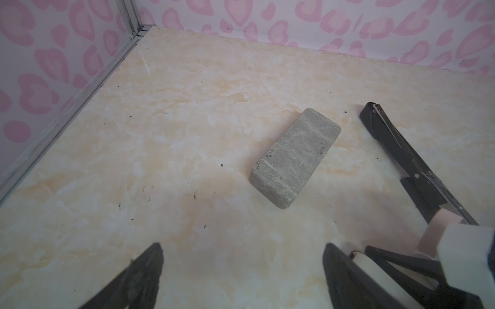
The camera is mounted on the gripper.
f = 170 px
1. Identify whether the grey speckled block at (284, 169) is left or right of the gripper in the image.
Right
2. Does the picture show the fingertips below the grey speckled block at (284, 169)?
Yes
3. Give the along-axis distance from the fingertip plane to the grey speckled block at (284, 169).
13.5 cm
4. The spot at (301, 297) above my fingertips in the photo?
No
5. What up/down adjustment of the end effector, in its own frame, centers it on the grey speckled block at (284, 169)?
3.2 cm down
